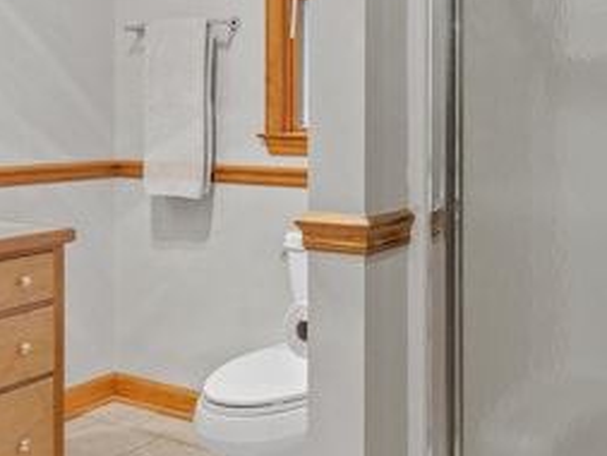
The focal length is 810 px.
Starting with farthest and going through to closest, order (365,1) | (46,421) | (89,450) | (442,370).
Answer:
1. (89,450)
2. (46,421)
3. (442,370)
4. (365,1)

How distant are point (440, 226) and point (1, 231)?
54.9 inches

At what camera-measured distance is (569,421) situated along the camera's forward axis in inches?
66.2

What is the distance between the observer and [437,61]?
1.63 meters

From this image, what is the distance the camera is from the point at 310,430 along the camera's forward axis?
64.3 inches

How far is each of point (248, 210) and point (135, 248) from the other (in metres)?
0.59

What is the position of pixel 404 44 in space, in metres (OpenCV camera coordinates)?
(0.20, -0.37, 1.59)

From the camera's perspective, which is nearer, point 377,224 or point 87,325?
point 377,224

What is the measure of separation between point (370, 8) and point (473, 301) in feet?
2.16

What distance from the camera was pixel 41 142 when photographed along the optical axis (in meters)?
3.04

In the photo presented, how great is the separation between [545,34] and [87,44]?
2.09 m

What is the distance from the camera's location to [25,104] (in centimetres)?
296

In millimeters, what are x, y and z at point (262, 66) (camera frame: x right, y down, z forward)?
(-142, -579, 2853)

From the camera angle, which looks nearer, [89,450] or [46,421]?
[46,421]

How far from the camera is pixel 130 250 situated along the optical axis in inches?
131

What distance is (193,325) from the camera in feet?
10.4

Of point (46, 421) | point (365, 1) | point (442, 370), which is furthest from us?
point (46, 421)

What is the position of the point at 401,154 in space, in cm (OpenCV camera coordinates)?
(20, -15, 162)

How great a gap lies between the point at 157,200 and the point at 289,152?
2.19 ft

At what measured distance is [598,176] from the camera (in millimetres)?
1579

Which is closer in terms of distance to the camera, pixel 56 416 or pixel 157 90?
pixel 56 416

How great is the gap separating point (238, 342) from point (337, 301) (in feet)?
5.14

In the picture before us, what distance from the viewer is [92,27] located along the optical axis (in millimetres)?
3183
